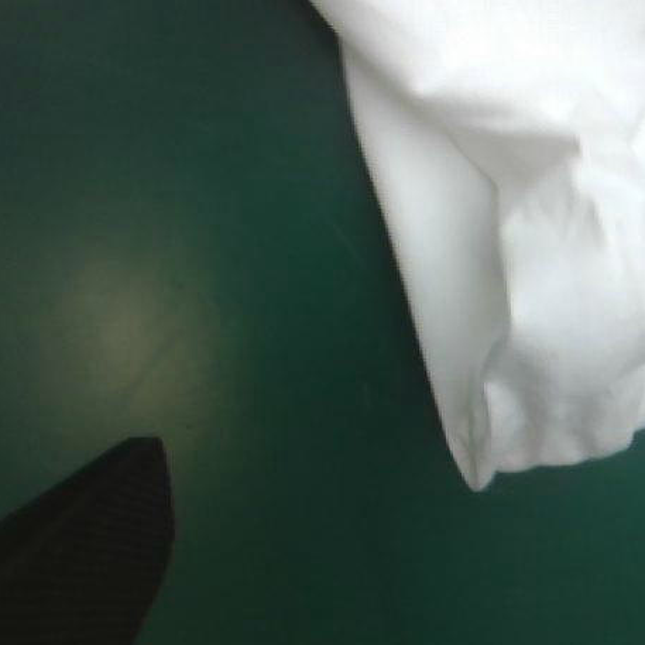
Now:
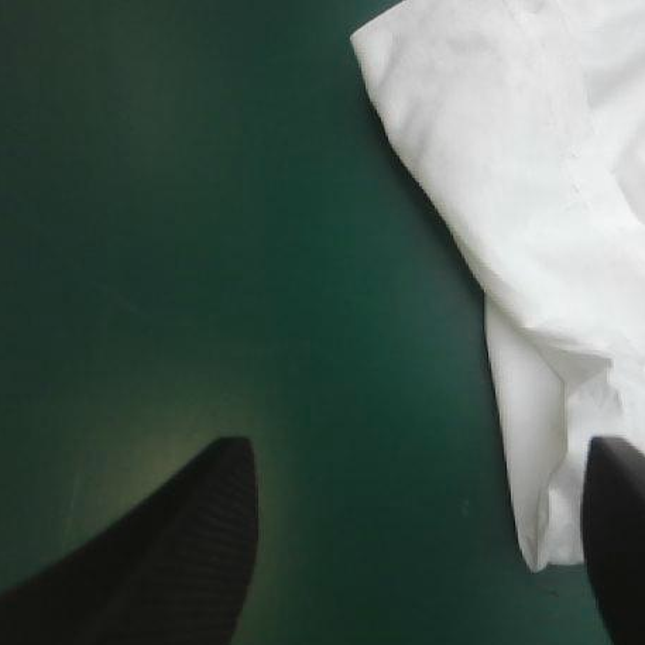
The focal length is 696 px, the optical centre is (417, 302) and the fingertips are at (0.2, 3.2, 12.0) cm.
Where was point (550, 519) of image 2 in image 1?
[492, 424]
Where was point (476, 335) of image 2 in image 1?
[336, 113]
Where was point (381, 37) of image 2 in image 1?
out of view
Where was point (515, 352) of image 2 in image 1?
[405, 137]
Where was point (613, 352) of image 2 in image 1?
[579, 124]
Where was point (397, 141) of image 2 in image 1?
out of view
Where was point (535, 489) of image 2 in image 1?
[464, 370]
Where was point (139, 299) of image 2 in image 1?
out of view
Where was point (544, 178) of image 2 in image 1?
out of view
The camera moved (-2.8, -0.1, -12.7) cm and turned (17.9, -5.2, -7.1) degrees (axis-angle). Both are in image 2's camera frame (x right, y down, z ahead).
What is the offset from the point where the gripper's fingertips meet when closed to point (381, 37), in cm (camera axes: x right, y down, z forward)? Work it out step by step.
In image 1: out of view, so can't triangulate
Depth by eye ~ 33.7 cm
Right of the camera = (x - centre x) * depth / focal length = (381 - 417) * 33.7 / 696 = -1.7 cm
Down from the camera = (y - centre y) * depth / focal length = (37 - 302) * 33.7 / 696 = -12.8 cm
Offset = (right, down, depth) - fingertips = (-1.7, -12.8, 33.7) - (0.2, 3.2, 12.0) = (-1.9, -16.0, 21.7) cm
If I closed now, would that point be between the fingertips? no
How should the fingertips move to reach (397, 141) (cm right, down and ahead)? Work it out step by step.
In image 1: out of view, so can't triangulate
Depth by eye ~ 32.7 cm
Right of the camera = (x - centre x) * depth / focal length = (397 - 417) * 32.7 / 696 = -0.9 cm
Down from the camera = (y - centre y) * depth / focal length = (141 - 302) * 32.7 / 696 = -7.6 cm
Offset = (right, down, depth) - fingertips = (-0.9, -7.6, 32.7) - (0.2, 3.2, 12.0) = (-1.1, -10.8, 20.7) cm
If I closed now, would that point be between the fingertips? no
